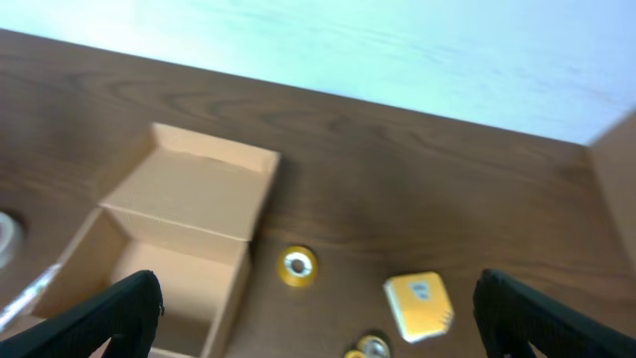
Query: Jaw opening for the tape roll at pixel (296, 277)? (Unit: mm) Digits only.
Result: 55
